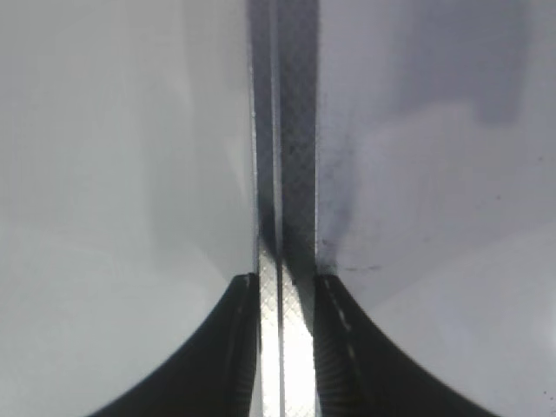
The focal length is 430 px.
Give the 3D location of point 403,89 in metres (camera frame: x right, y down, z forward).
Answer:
(0.031, -0.026, 0.105)

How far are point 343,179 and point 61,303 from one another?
3.51 inches

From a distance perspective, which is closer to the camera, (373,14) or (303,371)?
(373,14)

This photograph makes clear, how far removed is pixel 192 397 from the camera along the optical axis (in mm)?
65

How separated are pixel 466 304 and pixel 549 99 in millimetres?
60

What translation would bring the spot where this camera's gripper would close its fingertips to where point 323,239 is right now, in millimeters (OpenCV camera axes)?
(10, -19, -3)

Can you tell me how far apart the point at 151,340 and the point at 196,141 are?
0.209 ft

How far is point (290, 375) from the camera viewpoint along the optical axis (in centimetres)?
13.0

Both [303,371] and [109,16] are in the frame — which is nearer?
[109,16]

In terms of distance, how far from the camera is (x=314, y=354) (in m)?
0.114

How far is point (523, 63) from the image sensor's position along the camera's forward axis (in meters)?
0.105

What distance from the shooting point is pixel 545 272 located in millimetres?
123

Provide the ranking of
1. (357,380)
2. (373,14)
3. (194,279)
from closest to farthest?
(357,380), (373,14), (194,279)

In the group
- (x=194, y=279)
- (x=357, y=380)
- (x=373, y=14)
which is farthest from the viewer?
(x=194, y=279)

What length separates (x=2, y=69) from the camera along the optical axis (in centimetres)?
10.6

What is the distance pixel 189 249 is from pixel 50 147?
0.045 metres

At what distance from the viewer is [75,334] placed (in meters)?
0.130

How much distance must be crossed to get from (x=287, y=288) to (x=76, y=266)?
0.194 ft

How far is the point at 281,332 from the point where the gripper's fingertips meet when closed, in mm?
10

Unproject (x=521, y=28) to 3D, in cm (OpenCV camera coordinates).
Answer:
(5.8, -3.9, 10.2)

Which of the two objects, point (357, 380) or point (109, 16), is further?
point (109, 16)

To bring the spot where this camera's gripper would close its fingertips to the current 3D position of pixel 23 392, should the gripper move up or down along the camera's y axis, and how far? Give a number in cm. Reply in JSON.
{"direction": "down", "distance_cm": 3.1}

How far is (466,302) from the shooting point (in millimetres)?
125

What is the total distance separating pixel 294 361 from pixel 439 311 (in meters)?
0.045

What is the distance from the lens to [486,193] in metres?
0.115

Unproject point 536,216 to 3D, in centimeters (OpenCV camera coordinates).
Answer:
(7.0, 0.6, 11.8)

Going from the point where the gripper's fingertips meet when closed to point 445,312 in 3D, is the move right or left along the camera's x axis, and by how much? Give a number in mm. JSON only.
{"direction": "right", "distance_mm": 46}
